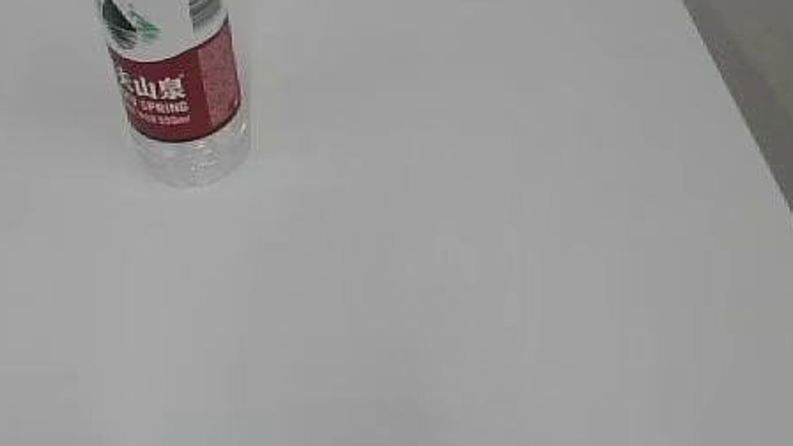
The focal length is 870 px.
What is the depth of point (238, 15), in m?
0.515
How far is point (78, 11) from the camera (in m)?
0.525
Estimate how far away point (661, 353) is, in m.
0.367
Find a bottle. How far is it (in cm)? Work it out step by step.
Pixel: (165, 53)
Endpoints: (109, 53), (233, 33)
Size in the image = √((233 - 109)² + (53 - 33)²) = 126 px
True size ≈ 5.7 cm
Depth = focal length × true size / size in the image = 870 × 5.7 / 126 = 39.4 cm
